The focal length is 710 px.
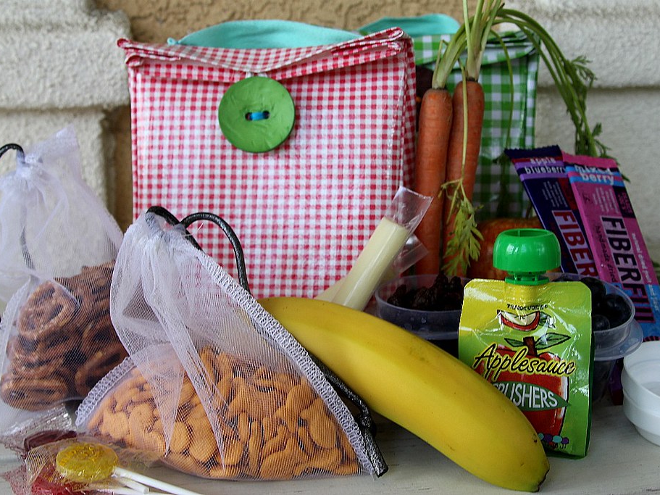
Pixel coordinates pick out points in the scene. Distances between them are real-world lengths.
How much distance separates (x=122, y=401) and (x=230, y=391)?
10cm

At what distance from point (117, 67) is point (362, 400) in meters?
0.69

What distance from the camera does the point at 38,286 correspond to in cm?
70

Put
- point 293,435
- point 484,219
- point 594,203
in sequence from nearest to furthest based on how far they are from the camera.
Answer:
point 293,435
point 594,203
point 484,219

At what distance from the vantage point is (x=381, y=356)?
23.5 inches

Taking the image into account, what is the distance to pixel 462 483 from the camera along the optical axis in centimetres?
58

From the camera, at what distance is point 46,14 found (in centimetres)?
107

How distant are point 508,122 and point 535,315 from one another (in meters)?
0.48

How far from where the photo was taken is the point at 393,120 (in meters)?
0.89

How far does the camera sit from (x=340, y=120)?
90 cm

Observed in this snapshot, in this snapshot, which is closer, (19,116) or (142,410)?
(142,410)

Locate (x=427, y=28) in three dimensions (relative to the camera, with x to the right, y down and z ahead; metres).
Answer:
(0.14, -0.32, 1.05)

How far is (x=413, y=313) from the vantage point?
693 millimetres

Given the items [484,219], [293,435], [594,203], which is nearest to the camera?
[293,435]

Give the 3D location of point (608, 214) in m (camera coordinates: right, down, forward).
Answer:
(0.34, -0.04, 0.87)

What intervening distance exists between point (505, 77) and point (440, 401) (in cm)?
59

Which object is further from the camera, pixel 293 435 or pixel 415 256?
pixel 415 256

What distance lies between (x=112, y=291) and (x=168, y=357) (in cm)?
8

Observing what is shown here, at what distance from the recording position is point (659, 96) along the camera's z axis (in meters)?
1.17

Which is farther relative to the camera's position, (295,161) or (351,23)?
(351,23)

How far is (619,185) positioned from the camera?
2.95 feet

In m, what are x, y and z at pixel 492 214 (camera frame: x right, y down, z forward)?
(0.23, -0.05, 1.03)

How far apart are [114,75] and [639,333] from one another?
80 centimetres
